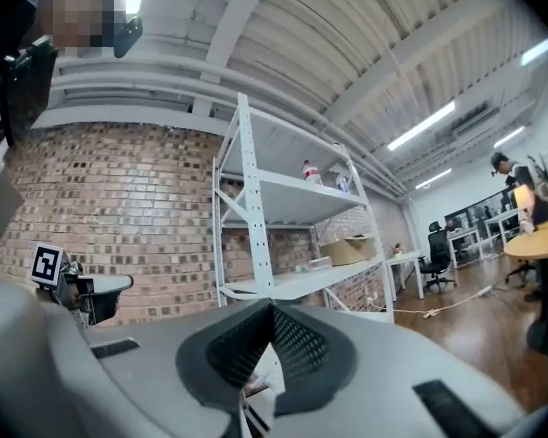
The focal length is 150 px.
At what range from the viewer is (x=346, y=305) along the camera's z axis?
4.745ft

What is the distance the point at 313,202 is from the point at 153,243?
101.0 centimetres

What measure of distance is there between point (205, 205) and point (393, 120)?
3.239 m

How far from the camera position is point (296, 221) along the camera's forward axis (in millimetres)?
1286

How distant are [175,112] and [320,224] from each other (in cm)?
188.5

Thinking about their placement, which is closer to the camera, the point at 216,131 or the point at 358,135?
the point at 216,131

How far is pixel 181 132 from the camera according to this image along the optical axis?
3.693ft

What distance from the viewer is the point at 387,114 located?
6.183 ft

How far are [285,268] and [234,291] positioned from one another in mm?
606

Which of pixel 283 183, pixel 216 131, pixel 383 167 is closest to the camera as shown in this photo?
pixel 283 183

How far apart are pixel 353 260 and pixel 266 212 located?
581 millimetres

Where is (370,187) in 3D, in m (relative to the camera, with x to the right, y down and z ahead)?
(2.260, -0.745, 3.171)

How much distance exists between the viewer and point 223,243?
3.338 feet

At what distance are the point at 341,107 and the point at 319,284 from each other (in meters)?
2.153

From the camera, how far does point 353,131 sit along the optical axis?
2.271 meters

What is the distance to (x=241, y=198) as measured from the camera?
721 millimetres

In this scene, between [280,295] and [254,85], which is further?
[254,85]

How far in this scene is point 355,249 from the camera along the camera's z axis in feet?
2.476

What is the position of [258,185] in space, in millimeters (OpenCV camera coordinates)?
(-55, -119, 525)

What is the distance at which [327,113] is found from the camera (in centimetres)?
181.8

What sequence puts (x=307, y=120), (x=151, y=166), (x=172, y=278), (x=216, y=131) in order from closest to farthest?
1. (x=172, y=278)
2. (x=151, y=166)
3. (x=216, y=131)
4. (x=307, y=120)

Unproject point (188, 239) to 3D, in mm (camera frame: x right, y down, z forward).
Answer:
(-559, 133, 900)

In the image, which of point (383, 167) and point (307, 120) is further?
point (383, 167)
